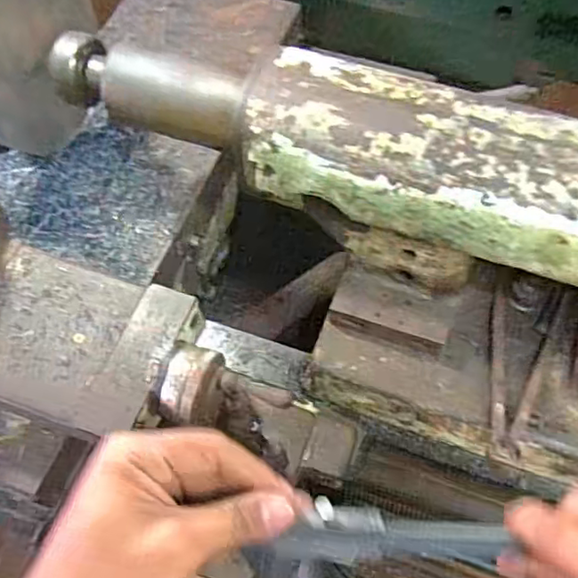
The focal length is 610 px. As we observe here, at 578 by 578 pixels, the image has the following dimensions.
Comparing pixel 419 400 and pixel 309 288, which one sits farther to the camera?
pixel 309 288

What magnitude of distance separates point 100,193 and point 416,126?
1.162 feet

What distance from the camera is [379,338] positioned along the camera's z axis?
0.58m

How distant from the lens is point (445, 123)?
469mm

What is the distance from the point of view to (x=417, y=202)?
0.48 m

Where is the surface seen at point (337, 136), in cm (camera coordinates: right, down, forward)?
(3.7, -11.1, 47.8)

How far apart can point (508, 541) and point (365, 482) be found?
1.059 feet

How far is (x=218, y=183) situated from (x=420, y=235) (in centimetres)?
29.2

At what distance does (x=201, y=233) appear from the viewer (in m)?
0.72

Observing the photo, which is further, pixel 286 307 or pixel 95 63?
pixel 286 307

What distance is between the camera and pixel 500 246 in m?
0.48

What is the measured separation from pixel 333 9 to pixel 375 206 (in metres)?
1.63

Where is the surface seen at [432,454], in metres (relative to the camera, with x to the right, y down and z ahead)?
(0.150, 0.174, 0.618)

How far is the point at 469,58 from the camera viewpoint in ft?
6.48

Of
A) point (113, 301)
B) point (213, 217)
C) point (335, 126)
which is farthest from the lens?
point (213, 217)

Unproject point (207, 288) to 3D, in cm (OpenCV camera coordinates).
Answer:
(-10.0, 0.3, 76.1)

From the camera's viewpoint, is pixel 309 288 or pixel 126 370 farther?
pixel 309 288

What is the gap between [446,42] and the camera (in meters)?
1.95

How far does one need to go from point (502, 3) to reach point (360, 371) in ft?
5.39

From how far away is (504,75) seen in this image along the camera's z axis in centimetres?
196.3

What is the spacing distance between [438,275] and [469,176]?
0.14 meters

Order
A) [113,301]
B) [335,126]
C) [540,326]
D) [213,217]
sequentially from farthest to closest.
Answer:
1. [213,217]
2. [540,326]
3. [113,301]
4. [335,126]

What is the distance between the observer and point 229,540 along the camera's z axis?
25.7 cm
